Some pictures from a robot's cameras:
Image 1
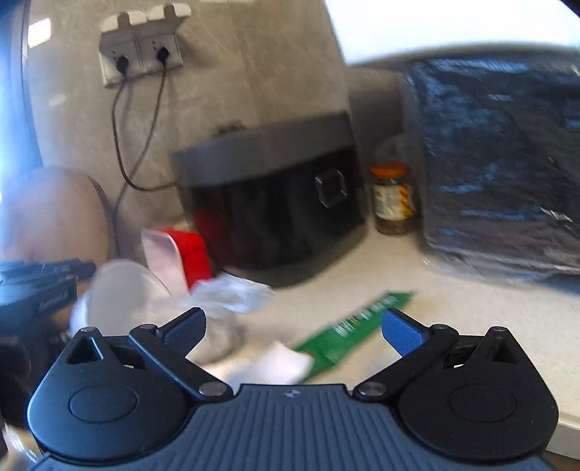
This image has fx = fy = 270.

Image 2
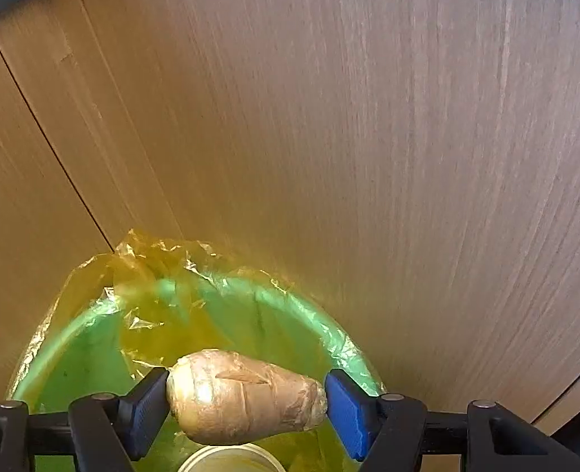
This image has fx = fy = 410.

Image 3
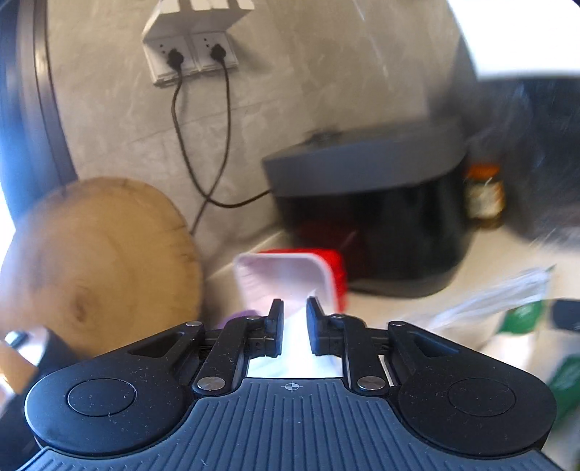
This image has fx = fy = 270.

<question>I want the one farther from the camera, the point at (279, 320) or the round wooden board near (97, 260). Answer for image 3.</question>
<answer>round wooden board near (97, 260)</answer>
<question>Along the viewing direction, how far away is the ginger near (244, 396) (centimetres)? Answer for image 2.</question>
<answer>11.6</answer>
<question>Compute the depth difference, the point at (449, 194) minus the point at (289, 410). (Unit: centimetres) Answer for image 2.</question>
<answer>7.6</answer>
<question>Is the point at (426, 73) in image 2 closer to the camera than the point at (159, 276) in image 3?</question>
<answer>Yep.</answer>
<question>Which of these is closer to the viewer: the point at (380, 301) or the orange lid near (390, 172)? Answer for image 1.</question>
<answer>point at (380, 301)</answer>
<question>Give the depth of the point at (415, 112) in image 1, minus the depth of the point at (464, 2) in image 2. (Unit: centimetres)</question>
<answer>10.8</answer>
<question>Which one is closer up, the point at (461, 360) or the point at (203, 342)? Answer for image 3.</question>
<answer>point at (461, 360)</answer>
